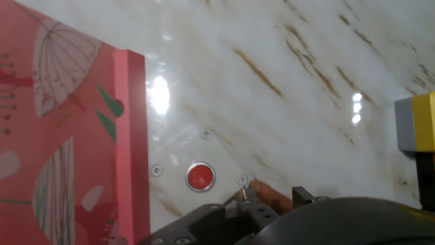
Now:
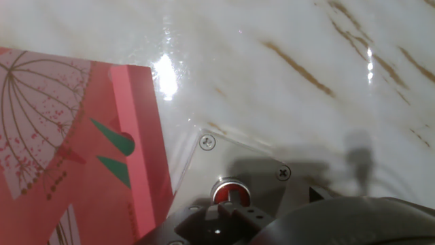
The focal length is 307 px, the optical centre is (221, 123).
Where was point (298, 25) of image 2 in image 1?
[260, 40]
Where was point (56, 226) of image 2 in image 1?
[60, 147]
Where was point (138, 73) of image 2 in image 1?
[135, 58]
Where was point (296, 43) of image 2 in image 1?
[257, 53]
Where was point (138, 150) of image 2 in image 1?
[126, 116]
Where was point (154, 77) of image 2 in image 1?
[146, 64]
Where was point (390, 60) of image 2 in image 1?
[328, 75]
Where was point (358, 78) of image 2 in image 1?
[302, 85]
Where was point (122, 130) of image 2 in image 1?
[116, 97]
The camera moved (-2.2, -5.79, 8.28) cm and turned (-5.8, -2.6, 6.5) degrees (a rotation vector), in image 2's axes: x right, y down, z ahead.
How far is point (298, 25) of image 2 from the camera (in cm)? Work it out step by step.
Same point in image 1: (260, 40)
Lens distortion: small
With the camera's turn undone = (260, 40) rotated by (5.8, 2.6, -6.5) degrees = (264, 0)
Disparity in x = 264 - 298 = -34 px
Pixels from centre = 264 - 221 = 43 px
Depth = (focal length * move right - pixels from centre * move ahead) / disparity = (307 * (-2.2) - 43 * 8.28) / (-34) = (-675.4 - 356.04) / (-34) = -1031.44 / (-34) = 30.3 cm
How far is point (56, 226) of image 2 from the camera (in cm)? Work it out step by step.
Same point in image 1: (60, 147)
Lens distortion: small
With the camera's turn undone = (60, 147) rotated by (5.8, 2.6, -6.5) degrees = (80, 133)
Disparity in y = 133 - 226 = -93 px
Pixels from centre = 133 - 123 = 10 px
Depth = (focal length * move down - pixels from centre * move ahead) / disparity = (307 * (-5.79) - 10 * 8.28) / (-93) = (-1777.53 - 82.8) / (-93) = -1860.33 / (-93) = 20.0 cm
